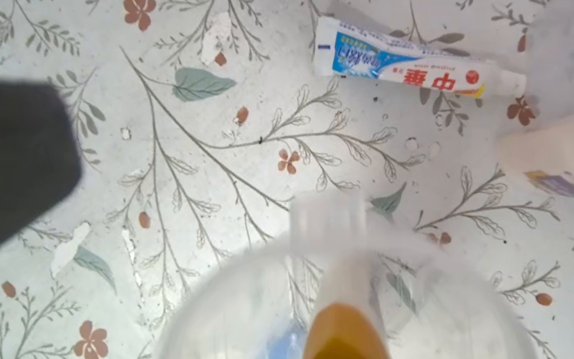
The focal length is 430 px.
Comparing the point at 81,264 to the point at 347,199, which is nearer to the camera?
the point at 347,199

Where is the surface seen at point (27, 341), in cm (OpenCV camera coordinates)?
(-13.2, 7.7, 24.8)

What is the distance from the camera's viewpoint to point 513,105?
0.21m

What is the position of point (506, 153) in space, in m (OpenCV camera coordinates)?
(0.110, -0.012, 0.201)

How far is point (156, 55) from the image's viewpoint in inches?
9.30

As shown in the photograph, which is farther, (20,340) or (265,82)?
(20,340)

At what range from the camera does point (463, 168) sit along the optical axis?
21.1 centimetres

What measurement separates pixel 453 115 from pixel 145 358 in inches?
7.78

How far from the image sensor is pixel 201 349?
233 mm

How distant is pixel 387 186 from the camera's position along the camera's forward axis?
0.22m

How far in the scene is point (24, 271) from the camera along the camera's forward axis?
0.25 metres

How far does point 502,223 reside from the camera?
20.7 centimetres

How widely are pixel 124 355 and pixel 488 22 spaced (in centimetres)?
24.9

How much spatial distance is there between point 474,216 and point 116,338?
19.4 centimetres

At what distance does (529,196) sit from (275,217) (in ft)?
0.43

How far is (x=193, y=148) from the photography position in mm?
233

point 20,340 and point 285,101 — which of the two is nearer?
point 285,101
